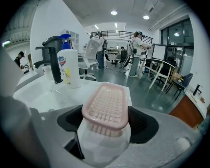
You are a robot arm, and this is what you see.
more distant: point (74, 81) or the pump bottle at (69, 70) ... Point (74, 81).
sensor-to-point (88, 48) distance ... 75 cm.
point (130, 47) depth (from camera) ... 126 cm.
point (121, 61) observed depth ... 236 cm.
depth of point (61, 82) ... 22 cm.
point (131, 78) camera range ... 156 cm.
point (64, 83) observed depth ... 21 cm.
